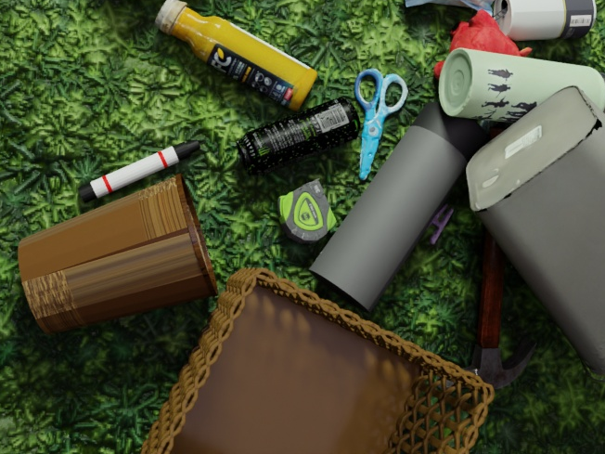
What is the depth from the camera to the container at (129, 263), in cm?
86.7
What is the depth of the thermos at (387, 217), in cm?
96.3
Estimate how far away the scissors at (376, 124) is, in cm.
101.0
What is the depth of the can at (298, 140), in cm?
96.3
